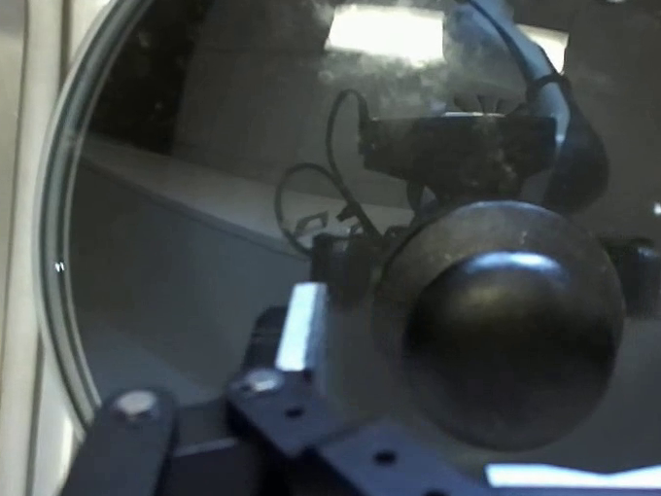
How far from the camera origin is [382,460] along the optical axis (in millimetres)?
91

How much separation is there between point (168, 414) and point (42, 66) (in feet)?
0.79

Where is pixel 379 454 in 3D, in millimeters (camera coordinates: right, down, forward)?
(6, 27, 92)

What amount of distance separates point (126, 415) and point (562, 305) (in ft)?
0.30

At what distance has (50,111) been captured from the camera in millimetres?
305

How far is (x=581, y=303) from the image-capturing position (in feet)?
0.49

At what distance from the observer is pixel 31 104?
30.7cm

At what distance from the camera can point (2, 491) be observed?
1.198 ft

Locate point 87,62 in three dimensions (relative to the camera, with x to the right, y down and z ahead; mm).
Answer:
(-67, -51, 201)

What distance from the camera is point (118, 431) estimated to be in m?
0.10

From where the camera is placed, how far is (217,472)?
0.369ft

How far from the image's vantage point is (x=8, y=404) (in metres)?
0.35

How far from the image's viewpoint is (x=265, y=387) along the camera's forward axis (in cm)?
11.5

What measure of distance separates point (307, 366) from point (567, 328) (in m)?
0.06

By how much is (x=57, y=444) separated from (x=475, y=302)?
269 mm

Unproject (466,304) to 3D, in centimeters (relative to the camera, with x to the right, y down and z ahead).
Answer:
(2.9, 1.2, 15.2)
